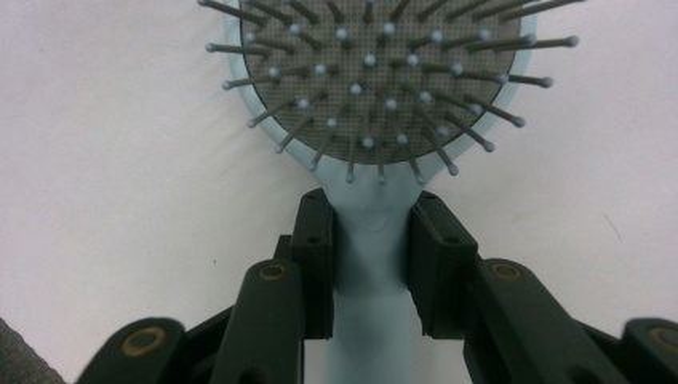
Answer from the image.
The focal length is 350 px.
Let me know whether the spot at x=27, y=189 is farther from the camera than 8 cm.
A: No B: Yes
B
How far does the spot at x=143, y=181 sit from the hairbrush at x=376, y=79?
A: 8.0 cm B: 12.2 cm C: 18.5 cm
A
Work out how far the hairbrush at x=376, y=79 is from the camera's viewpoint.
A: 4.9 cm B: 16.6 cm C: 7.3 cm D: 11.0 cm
C
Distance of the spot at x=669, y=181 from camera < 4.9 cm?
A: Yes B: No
B
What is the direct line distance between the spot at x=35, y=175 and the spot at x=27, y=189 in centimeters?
0.6 cm.
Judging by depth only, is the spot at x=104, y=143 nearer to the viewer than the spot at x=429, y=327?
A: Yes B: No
B
